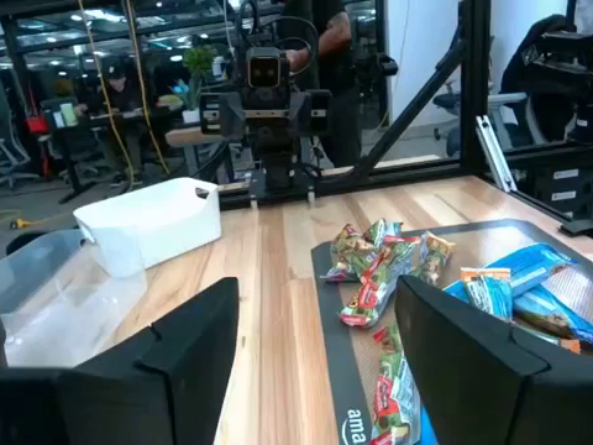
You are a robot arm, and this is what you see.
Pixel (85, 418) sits 3.7 cm from the camera.
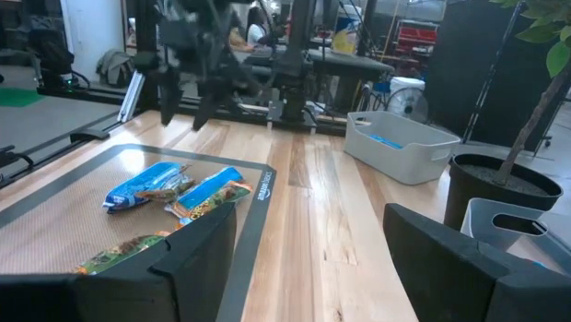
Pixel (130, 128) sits 62.2 cm from the camera.
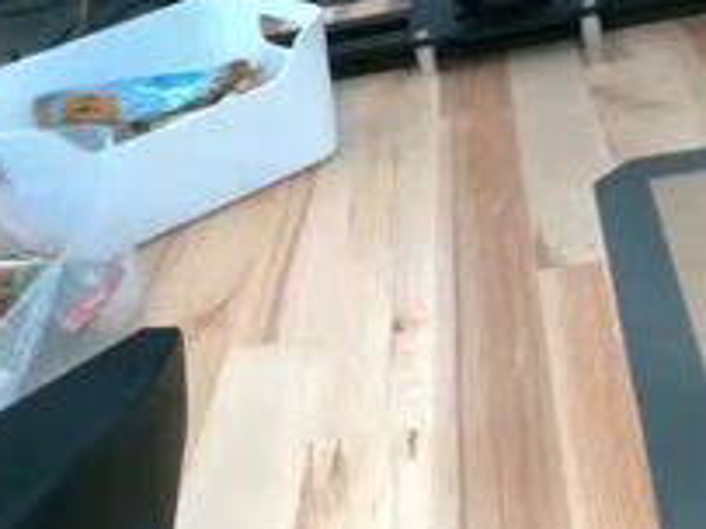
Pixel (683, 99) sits 59.4 cm from the camera.
